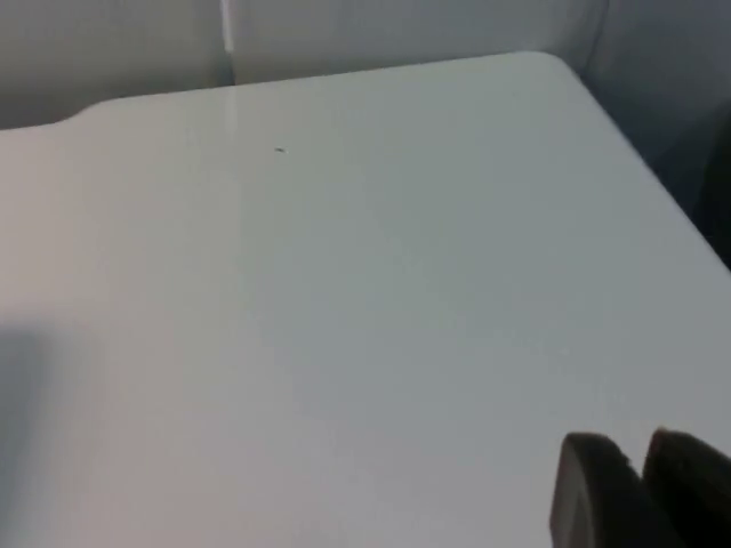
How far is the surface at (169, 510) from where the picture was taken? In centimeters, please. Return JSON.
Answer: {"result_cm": 41.4}
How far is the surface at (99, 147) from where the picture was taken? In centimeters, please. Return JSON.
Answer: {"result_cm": 64.6}
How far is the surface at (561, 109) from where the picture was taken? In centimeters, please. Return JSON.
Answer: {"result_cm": 71.1}
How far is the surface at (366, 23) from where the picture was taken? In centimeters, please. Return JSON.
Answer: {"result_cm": 72.5}
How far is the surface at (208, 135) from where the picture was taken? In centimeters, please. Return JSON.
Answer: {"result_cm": 66.5}
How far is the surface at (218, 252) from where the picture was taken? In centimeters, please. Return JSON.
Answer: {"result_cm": 56.0}
